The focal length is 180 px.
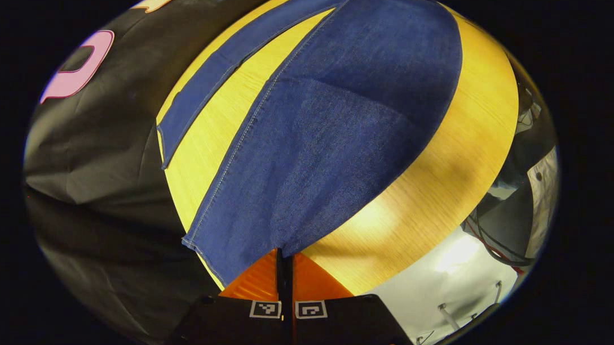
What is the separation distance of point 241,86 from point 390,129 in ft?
0.795

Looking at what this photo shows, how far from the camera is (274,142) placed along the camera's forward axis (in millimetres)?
188

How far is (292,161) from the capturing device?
0.172 m

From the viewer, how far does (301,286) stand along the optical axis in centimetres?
8.3

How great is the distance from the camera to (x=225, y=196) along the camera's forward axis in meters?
0.210

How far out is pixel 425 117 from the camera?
124 mm

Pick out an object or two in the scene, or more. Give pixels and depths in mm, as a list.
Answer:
- bench (436,160): 125 mm

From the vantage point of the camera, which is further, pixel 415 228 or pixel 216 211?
pixel 216 211

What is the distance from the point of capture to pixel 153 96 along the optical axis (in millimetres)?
414

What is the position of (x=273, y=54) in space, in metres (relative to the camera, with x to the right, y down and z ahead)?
(-0.048, -0.224, 0.235)

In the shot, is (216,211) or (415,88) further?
(216,211)

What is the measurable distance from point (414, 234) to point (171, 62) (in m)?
0.744

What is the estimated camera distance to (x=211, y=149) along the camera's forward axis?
0.842 feet

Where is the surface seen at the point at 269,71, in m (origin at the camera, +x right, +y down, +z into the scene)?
(-0.052, -0.176, 0.230)

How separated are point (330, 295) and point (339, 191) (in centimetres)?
9.6

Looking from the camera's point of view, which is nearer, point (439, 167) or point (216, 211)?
point (439, 167)

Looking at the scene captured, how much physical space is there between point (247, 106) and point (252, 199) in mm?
151

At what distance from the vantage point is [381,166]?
13.9cm
